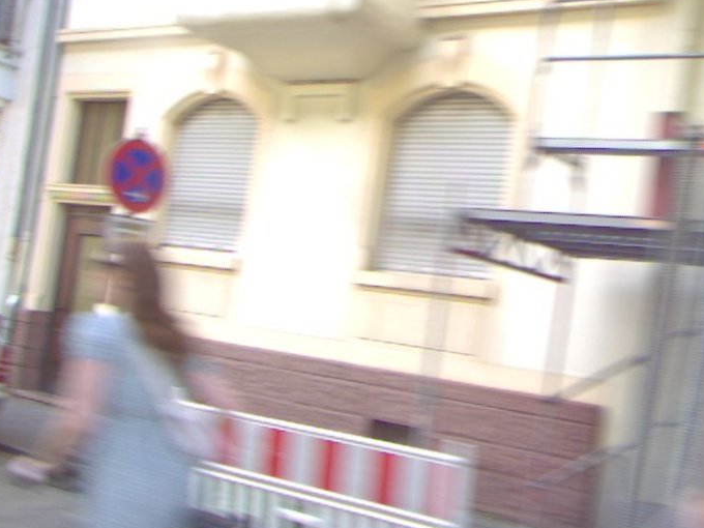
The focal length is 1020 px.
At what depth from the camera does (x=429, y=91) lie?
402 inches

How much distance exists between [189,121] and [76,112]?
225 centimetres

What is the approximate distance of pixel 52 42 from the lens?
1484 cm

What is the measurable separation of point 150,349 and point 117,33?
10.9m

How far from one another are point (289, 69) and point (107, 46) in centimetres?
372

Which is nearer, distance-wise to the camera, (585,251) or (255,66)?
(585,251)

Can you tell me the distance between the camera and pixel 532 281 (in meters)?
8.87

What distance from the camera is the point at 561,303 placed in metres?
8.60

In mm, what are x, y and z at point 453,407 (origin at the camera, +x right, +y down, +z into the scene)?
(911, 1235, 9207)

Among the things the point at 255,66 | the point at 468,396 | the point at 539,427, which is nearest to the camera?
the point at 539,427

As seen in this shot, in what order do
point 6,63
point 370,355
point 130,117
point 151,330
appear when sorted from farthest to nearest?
point 6,63 → point 130,117 → point 370,355 → point 151,330

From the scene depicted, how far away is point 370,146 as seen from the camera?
1056 cm

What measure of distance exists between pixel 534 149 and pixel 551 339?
1.82 metres

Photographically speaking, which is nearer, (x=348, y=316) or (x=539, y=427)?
(x=539, y=427)

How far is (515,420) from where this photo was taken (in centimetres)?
872

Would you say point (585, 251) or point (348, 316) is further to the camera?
point (348, 316)

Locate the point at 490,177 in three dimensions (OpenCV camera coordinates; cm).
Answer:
(129, -79, 965)

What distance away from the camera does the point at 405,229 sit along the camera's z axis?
10.3m

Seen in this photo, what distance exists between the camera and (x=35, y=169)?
47.9 feet

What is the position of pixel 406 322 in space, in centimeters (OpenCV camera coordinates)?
(53, 54, 987)

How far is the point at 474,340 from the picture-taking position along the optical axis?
30.4ft

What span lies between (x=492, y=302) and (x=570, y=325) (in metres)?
0.89

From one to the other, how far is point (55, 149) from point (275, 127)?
13.5ft
